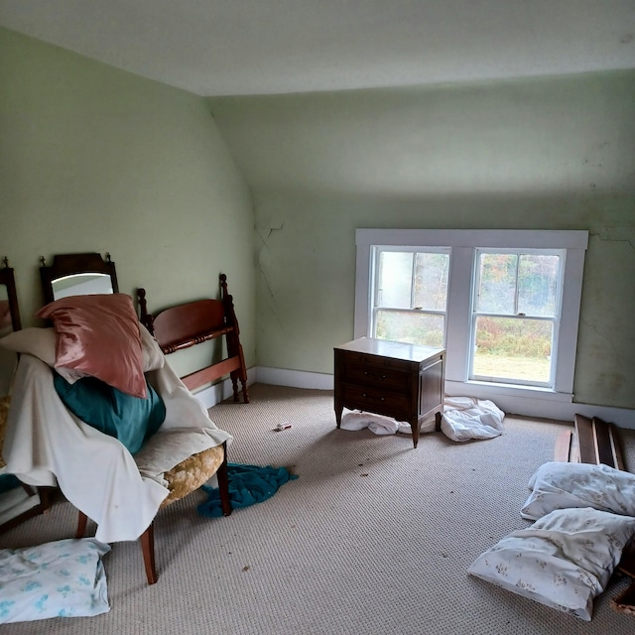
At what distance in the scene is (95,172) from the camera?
306cm

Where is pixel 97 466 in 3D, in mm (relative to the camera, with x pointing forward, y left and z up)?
(2102, 868, -589)

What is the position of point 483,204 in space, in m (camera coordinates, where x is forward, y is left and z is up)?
(4.06, -1.27, 0.86)

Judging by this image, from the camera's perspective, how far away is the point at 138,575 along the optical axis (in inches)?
89.9

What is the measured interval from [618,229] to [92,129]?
11.4ft

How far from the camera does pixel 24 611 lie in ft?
6.61

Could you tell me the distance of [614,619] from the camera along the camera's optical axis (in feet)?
6.70

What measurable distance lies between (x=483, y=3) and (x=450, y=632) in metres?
2.37

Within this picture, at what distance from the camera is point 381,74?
3.06 m

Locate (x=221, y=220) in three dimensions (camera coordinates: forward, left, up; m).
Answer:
(4.28, 0.77, 0.78)

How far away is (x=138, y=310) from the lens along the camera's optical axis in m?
3.46

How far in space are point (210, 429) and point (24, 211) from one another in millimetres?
1426

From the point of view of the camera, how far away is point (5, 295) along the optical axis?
8.46ft

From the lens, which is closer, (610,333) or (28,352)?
(28,352)

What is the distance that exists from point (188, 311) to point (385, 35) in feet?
7.52

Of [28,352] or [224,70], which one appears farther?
[224,70]

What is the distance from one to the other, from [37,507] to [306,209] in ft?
9.70

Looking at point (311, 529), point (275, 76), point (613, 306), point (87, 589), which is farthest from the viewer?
point (613, 306)

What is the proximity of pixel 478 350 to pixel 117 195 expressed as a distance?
2.94 m

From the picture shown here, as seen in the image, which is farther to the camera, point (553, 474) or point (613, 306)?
point (613, 306)

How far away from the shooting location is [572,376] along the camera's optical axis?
3998 mm

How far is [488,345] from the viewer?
4.30 metres

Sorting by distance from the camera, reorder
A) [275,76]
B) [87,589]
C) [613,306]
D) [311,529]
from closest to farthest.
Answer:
[87,589]
[311,529]
[275,76]
[613,306]
